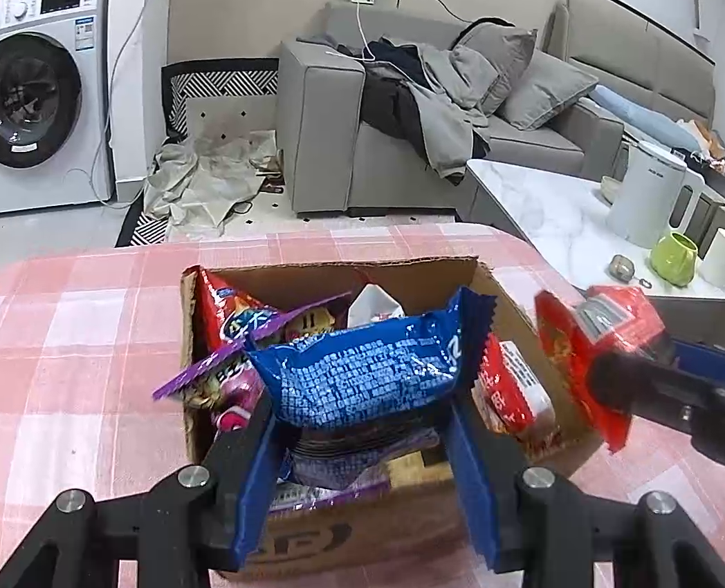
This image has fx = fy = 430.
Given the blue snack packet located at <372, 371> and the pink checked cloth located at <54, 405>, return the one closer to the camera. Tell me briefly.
Looks like the blue snack packet.
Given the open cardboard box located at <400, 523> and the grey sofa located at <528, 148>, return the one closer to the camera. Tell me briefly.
Looks like the open cardboard box.
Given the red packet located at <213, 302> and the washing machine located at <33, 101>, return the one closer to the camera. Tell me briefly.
Looks like the red packet.
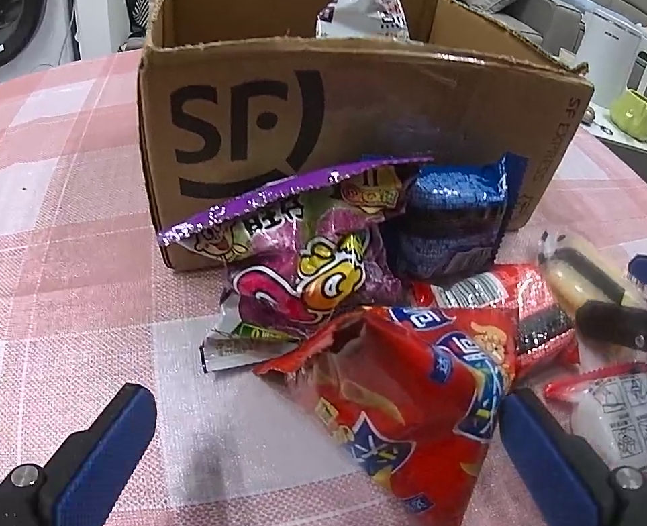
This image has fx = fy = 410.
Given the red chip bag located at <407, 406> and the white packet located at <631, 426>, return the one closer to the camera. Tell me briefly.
Looks like the red chip bag.
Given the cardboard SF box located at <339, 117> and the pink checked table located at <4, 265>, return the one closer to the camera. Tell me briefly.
Looks like the cardboard SF box.
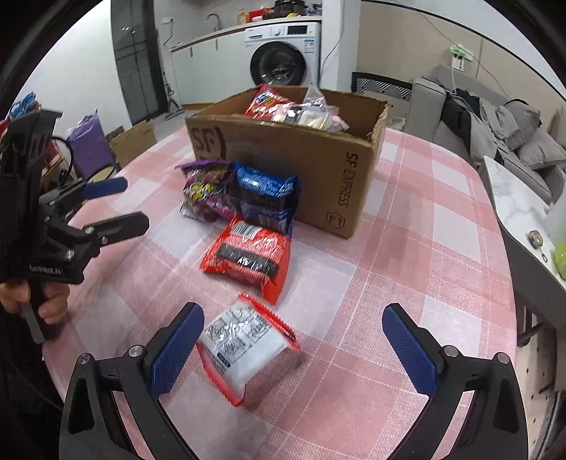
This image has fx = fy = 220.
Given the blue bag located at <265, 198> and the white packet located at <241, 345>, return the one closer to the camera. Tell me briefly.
Looks like the white packet.
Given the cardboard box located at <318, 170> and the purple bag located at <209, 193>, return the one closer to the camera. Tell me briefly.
Looks like the cardboard box.
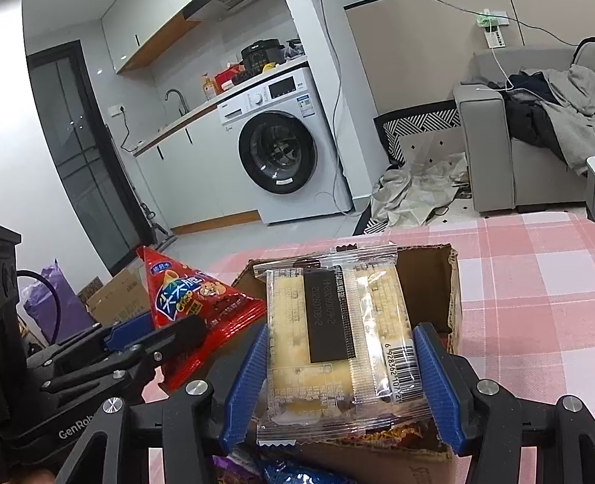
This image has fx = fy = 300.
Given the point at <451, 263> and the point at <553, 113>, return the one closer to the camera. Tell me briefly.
Looks like the point at <451, 263>.
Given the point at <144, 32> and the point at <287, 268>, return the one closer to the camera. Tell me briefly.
Looks like the point at <287, 268>.
